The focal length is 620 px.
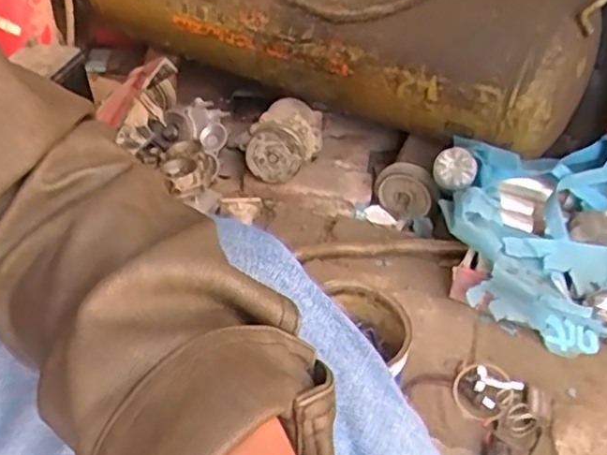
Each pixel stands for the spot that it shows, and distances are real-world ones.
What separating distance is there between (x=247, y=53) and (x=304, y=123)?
15.8 centimetres

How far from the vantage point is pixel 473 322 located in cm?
92.6

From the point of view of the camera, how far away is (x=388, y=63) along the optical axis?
39.03 inches

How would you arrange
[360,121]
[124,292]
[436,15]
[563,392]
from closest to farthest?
[124,292]
[563,392]
[436,15]
[360,121]

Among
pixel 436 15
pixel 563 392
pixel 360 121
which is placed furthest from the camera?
pixel 360 121

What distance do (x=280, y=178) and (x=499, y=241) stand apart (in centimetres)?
38.5

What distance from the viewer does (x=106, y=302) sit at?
0.697 ft

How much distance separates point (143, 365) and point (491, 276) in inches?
30.23

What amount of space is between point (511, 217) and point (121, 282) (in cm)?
90.7

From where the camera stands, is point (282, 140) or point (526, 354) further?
point (282, 140)

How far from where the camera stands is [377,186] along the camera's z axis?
3.701 ft

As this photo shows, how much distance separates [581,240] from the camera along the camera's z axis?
3.226ft

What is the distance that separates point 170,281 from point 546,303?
761 mm

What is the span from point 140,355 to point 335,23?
878 mm

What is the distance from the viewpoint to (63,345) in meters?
0.209

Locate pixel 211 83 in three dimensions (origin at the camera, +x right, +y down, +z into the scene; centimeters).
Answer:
(-20.0, -31.1, 132.3)

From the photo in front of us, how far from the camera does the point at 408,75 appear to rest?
98.6cm

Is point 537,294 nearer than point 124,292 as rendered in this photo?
No

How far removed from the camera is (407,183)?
1.092 meters

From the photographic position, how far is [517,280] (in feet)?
3.019

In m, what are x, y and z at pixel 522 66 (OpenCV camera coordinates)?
(0.309, -0.230, 0.908)

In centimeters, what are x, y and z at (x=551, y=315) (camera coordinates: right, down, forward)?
(33.5, 11.9, 88.2)

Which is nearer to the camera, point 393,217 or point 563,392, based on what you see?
point 563,392
